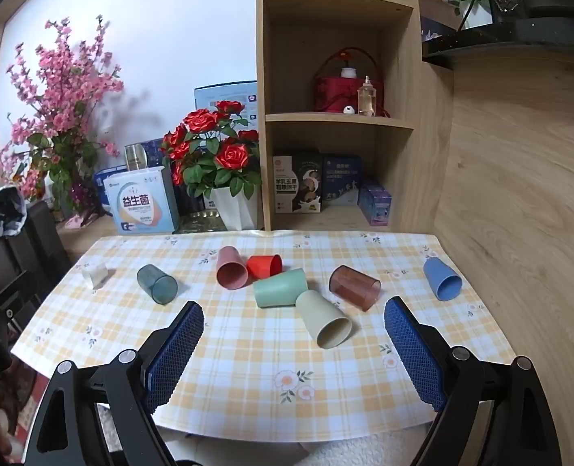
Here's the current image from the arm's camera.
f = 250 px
**Question:** Determine whether point column 465, row 353 is positioned at a distance of less than 3 centimetres from the camera. Reply YES or NO.
**Answer:** NO

**Question:** Determine whether point column 185, row 386 is positioned at a distance of less than 72 centimetres from the camera. Reply YES or NO.
**Answer:** YES

**Question:** Determine whether point column 269, row 187 is positioned at a distance of less than 200 centimetres from the camera. Reply YES or NO.
**Answer:** YES

**Question:** Determine whether point column 226, row 377 is positioned at a distance of less than 22 centimetres from the camera. Reply YES or NO.
**Answer:** NO

**Question:** Determine whether point column 207, row 407 is positioned at a distance of less than 60 centimetres from the camera. Reply YES or NO.
**Answer:** YES

